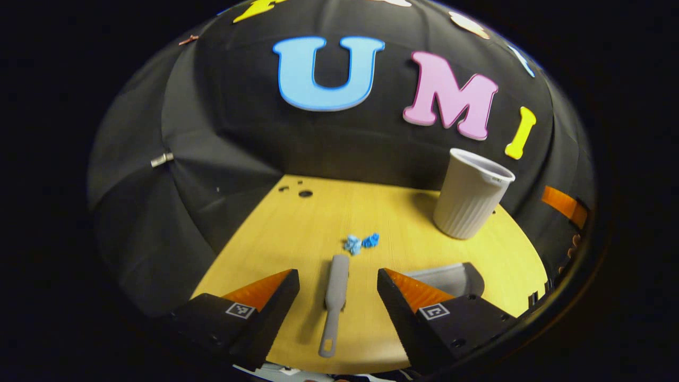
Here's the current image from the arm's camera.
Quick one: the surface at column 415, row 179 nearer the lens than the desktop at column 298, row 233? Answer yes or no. No.
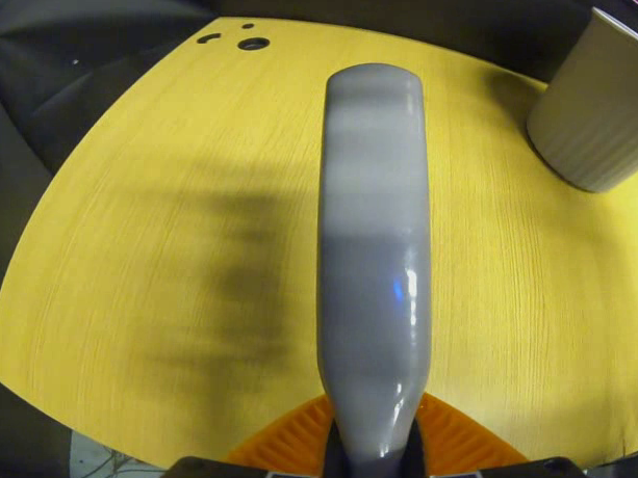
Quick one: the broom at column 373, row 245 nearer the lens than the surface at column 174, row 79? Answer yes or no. Yes.
